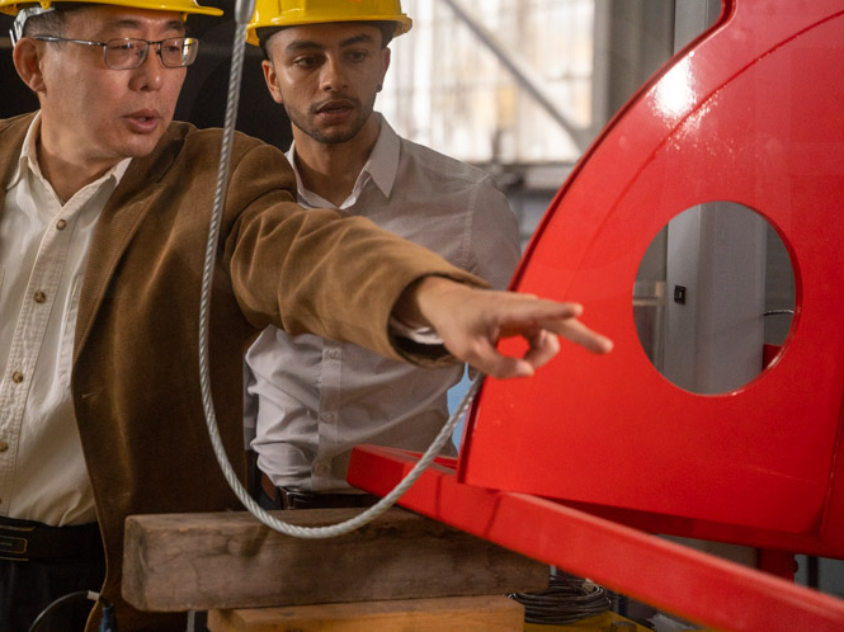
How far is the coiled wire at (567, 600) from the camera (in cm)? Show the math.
Edges: (525, 622), (611, 594)
Real size ≈ 13.5 cm
Size in pixels = √((611 − 525)² + (622 − 594)²) = 90 px
Focal length ≈ 1170 px
Depth = focal length × real size ÷ size in pixels = 1170 × 13.5 ÷ 90 = 175.5 cm
